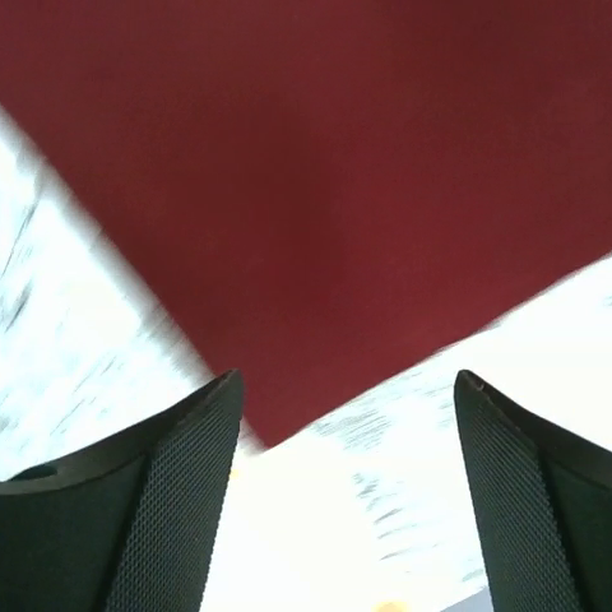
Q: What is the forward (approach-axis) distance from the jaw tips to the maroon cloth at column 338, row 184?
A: 11.9 centimeters
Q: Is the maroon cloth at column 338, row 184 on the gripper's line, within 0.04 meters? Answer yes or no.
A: Yes
